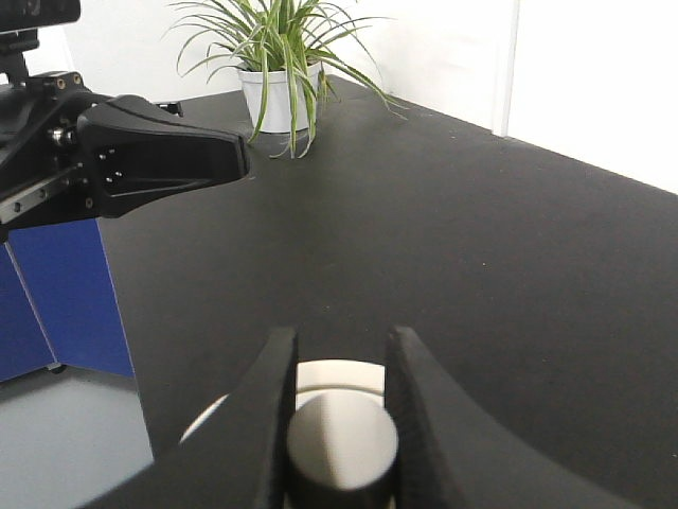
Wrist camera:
Give me the range from the camera to point <369, 107>. I'd estimate 121.7 cm.
Tell me how far it is between point <199, 200> and point <375, 63>. Close to 64.5 cm.
Find the distance between point <199, 200> and the camera. 83.1 cm, roughly.
